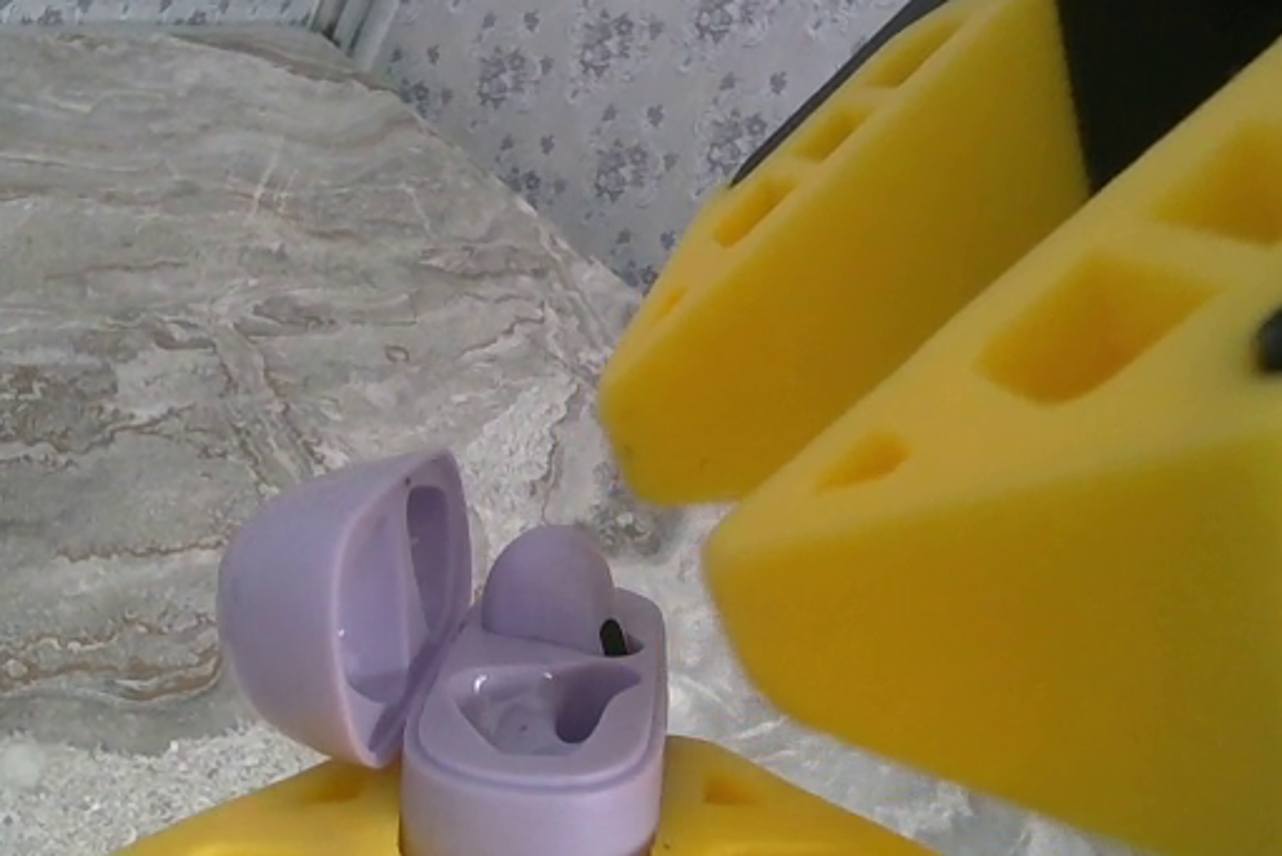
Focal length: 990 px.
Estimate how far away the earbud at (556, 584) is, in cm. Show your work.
True size ≈ 1.2 cm
Endpoints: (490, 571), (613, 596)
Size in the image = √((613 - 490)² + (596 - 571)²) = 126 px
Distance from the camera = focal length × true size / size in the image = 990 × 1.2 / 126 = 9.4 cm
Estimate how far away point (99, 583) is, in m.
0.303
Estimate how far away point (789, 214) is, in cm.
9.9
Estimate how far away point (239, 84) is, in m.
0.586
